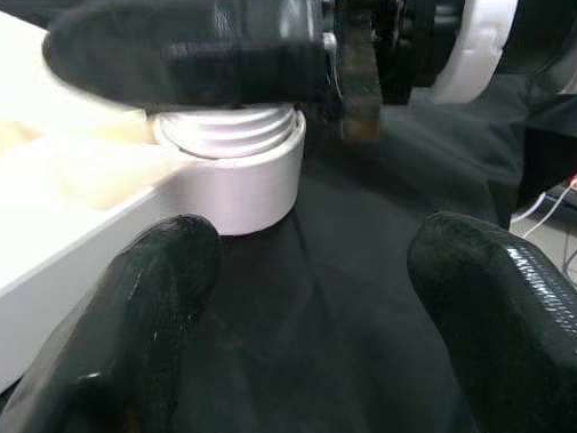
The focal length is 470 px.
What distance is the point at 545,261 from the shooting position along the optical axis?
7.3cm

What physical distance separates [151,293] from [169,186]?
0.262ft

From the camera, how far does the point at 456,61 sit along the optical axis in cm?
11.0

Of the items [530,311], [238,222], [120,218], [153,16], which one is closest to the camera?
[530,311]

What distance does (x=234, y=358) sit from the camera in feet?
0.453

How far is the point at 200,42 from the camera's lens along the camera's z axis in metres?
0.091

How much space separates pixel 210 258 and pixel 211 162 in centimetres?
5.4

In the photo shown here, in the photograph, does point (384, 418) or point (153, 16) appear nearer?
point (153, 16)

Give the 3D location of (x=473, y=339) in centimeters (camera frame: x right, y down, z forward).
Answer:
(3.0, 2.0, 7.6)

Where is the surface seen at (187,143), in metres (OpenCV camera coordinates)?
(-0.031, -0.022, 0.142)

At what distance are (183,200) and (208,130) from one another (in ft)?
0.089

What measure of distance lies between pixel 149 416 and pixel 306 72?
71 millimetres

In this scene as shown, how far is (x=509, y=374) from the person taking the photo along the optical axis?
6.6 cm

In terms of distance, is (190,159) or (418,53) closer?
(418,53)

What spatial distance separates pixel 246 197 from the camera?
157 mm

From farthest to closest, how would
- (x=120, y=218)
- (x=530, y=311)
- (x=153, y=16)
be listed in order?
1. (x=120, y=218)
2. (x=153, y=16)
3. (x=530, y=311)

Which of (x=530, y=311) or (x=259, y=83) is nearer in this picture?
(x=530, y=311)

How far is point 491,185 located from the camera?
0.209m

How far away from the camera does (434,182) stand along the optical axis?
208 millimetres

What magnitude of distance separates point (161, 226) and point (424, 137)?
0.176m

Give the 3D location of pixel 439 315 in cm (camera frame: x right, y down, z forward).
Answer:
(3.0, 2.0, 9.4)

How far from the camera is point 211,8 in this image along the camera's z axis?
0.091m
